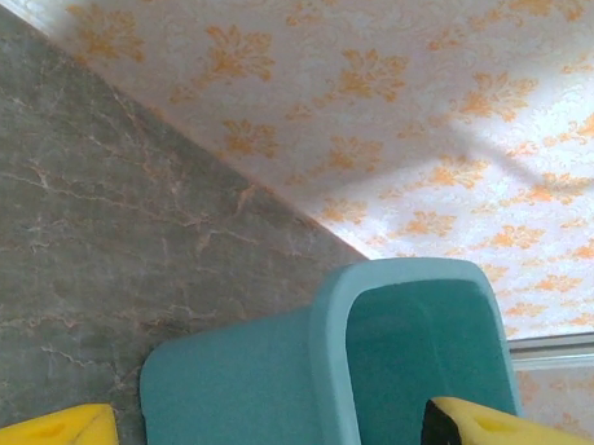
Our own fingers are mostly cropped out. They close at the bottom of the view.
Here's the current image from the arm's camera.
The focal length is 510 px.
Estimate how much forward motion is left before the fingertips draw level with the bin at (x=245, y=444). Answer: Approximately 0.120 meters.
Which way should the end effector shift to line up with the bin at (x=245, y=444), left or right? Answer: Left.
In the hand cam, gripper up or down to aim squarely at the bin at (x=245, y=444)? Answer: Down.
